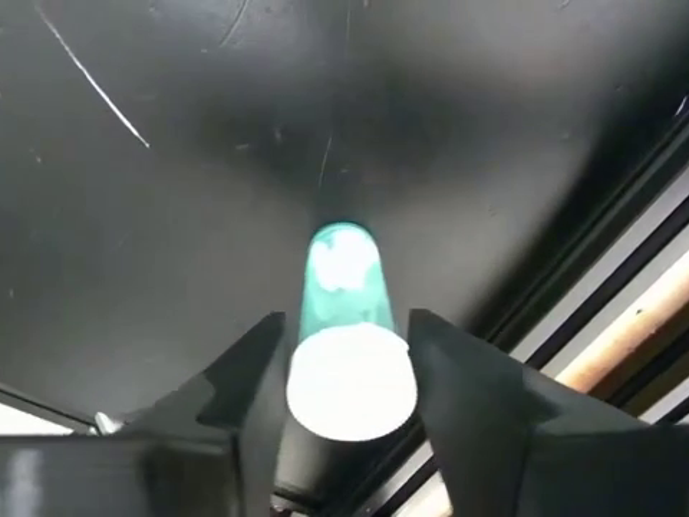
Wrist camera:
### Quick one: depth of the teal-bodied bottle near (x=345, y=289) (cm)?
10.8 cm

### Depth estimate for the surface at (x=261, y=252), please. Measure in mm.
153 mm

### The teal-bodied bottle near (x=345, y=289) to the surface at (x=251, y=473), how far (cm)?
5.0 cm

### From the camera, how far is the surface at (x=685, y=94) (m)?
0.126 m

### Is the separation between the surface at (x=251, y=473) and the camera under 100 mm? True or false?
true

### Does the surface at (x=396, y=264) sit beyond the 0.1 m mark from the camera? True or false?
true

